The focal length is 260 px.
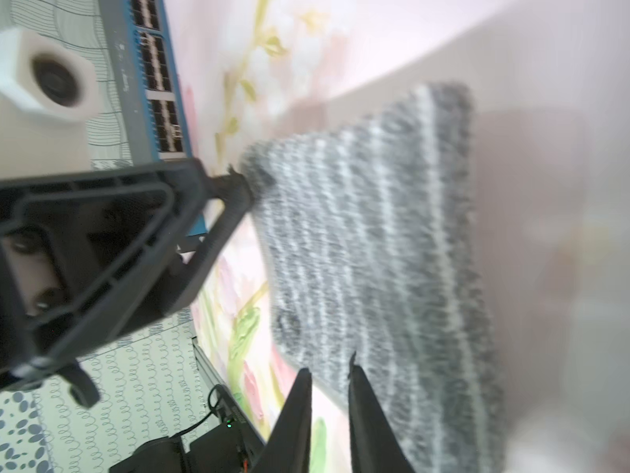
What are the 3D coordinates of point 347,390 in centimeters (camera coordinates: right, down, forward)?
(1.6, 7.2, 13.4)

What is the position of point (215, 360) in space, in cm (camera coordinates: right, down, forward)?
(-16.9, 19.8, 46.6)

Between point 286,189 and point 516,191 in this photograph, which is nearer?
point 516,191

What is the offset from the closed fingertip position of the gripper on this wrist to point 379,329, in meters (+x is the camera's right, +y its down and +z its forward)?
(0.022, -0.013, 0.015)

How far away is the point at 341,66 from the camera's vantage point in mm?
113

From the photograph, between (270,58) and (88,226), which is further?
(270,58)

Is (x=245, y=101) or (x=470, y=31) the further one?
(x=245, y=101)

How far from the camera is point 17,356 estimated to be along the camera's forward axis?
0.103m

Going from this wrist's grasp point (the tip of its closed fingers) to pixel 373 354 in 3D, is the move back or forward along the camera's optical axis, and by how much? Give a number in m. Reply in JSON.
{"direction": "forward", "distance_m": 0.021}

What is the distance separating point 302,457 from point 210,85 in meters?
0.272

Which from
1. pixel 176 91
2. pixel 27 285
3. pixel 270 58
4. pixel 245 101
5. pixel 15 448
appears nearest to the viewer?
pixel 27 285

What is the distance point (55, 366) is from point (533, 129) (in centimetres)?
18.1

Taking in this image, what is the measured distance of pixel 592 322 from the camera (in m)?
0.067

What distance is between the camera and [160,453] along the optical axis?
0.353 meters

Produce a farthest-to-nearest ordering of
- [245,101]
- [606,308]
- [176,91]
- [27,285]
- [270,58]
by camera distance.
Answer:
[176,91], [245,101], [270,58], [27,285], [606,308]

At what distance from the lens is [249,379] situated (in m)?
0.327

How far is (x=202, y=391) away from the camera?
0.667 meters

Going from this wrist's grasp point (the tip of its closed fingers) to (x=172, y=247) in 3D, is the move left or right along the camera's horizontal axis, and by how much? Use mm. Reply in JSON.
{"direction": "left", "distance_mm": 67}

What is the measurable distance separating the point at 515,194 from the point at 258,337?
0.256 metres

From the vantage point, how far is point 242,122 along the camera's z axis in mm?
204

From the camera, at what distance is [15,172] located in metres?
0.118

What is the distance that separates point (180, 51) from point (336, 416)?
14.48 inches

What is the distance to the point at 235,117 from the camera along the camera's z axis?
8.35 inches

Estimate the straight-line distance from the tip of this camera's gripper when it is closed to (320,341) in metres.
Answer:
0.048

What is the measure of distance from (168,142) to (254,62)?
0.207 metres

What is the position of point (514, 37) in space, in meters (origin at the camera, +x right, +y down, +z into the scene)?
(0.052, -0.048, 0.066)

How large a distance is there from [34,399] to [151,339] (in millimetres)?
187
